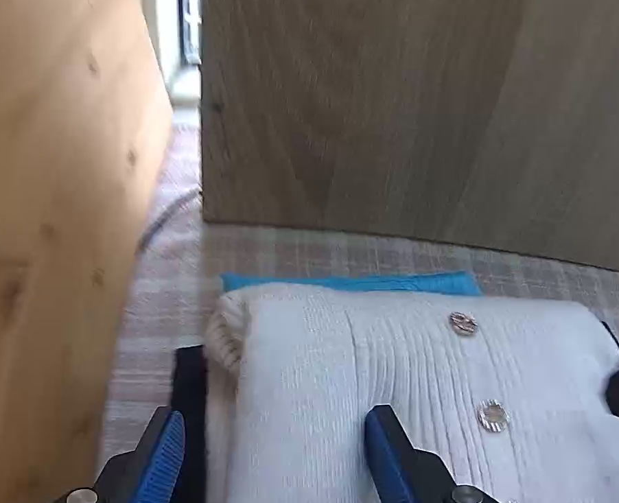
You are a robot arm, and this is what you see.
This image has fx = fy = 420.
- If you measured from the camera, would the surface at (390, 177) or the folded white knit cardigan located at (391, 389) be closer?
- the folded white knit cardigan located at (391, 389)
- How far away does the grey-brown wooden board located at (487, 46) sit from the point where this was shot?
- approximately 20.4 centimeters
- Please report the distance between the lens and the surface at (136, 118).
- approximately 26.8 centimeters
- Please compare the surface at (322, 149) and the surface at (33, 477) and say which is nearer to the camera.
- the surface at (33, 477)
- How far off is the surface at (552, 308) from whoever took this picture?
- approximately 17.5 centimeters
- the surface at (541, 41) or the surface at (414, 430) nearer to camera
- the surface at (414, 430)
